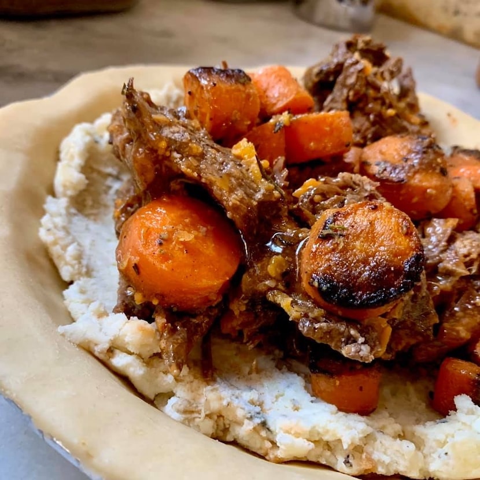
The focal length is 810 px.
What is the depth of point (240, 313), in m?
0.207
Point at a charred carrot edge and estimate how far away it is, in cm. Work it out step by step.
Location: (349, 388)
Endpoints: (312, 384), (379, 391)
Span in pixels = sqrt((379 - 312)**2 + (391 - 384)**2) = 67 px
Actual span ~ 1.7 cm
Depth = focal length * actual span / span in pixels = 810 * 1.7 / 67 = 20.6 cm
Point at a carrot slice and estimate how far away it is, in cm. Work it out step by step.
Location: (178, 253)
Endpoints: (118, 243), (237, 264)
Span in pixels = sqrt((237 - 118)**2 + (264 - 243)**2) = 121 px
Actual span ~ 3.0 cm
Depth = focal length * actual span / span in pixels = 810 * 3.0 / 121 = 20.1 cm
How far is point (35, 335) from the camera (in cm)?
19.5
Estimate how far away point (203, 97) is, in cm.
22.3
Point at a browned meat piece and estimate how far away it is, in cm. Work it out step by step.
Location: (189, 160)
Endpoints: (115, 114), (274, 214)
Span in pixels = sqrt((274 - 115)**2 + (214 - 114)**2) = 188 px
Actual span ~ 4.8 cm
Depth = focal length * actual span / span in pixels = 810 * 4.8 / 188 = 20.7 cm
